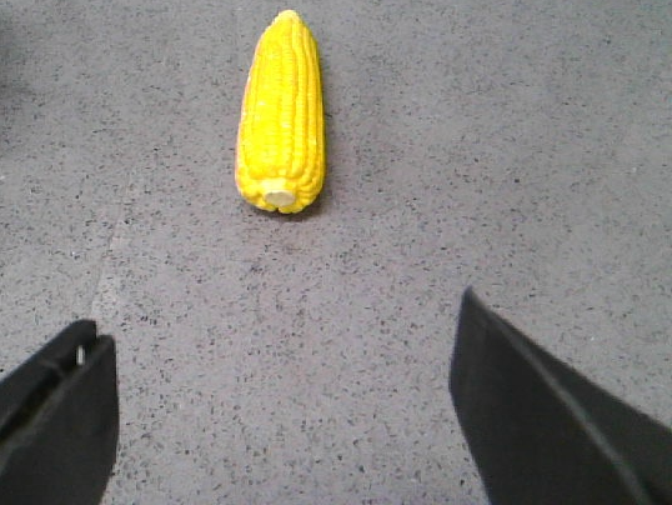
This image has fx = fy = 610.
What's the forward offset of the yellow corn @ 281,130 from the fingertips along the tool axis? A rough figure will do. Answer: It's 24 cm.
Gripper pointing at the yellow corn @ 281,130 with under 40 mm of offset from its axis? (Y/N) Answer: Y
